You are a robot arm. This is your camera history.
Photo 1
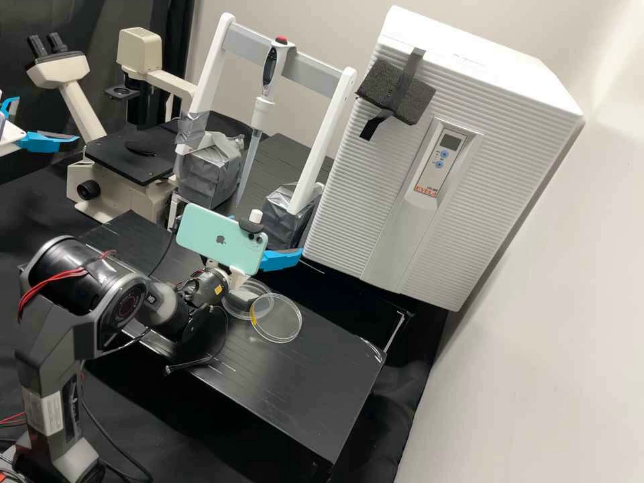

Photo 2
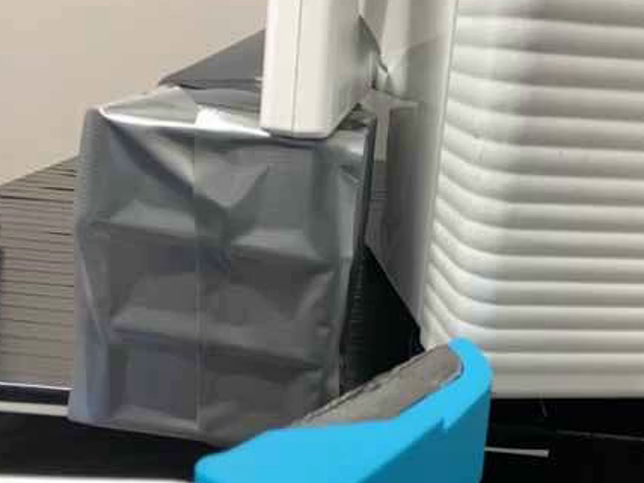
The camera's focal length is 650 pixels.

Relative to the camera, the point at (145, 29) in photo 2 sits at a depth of 29.0 inches.
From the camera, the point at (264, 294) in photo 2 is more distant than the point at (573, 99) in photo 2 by 1.7 inches.
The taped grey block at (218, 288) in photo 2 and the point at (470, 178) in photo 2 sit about 3.4 inches from each other.
